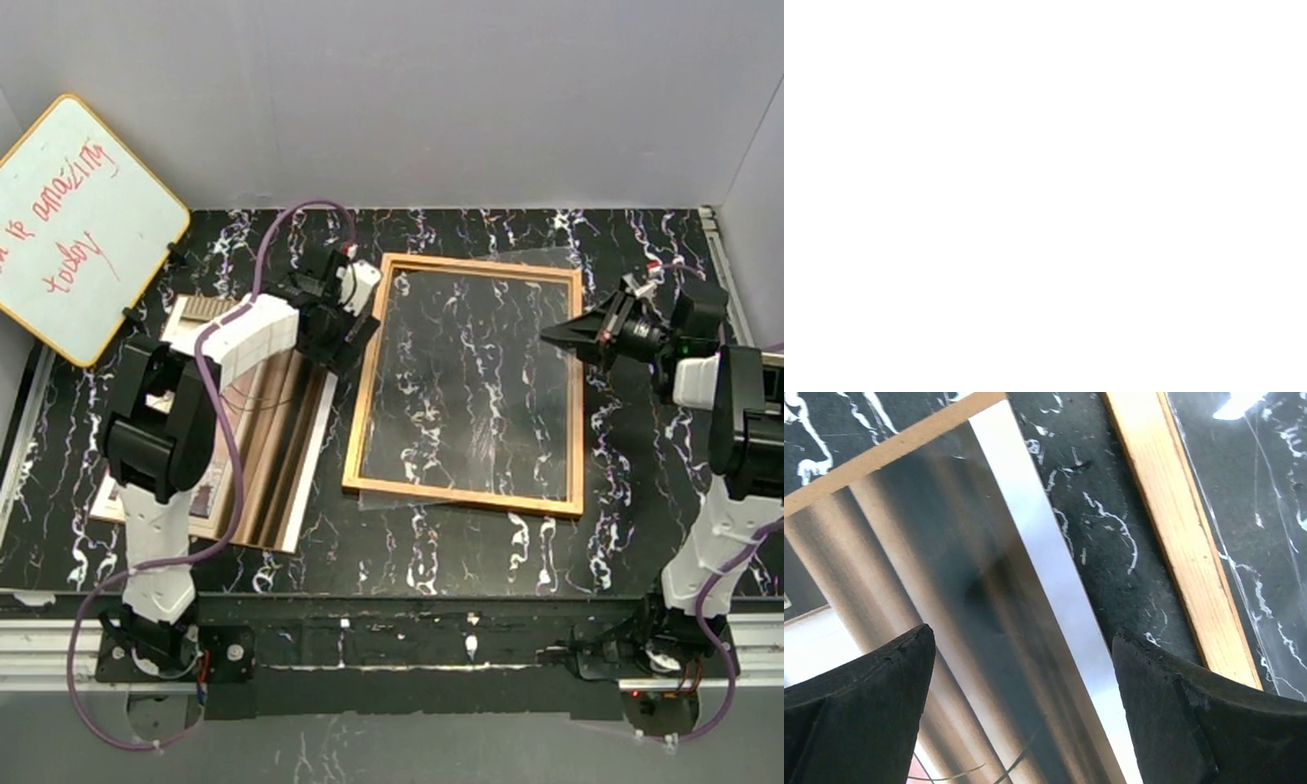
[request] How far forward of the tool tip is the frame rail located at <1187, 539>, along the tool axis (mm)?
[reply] 14 mm.
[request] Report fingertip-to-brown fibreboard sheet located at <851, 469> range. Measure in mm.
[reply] 105 mm.
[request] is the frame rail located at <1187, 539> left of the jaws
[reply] Nope.
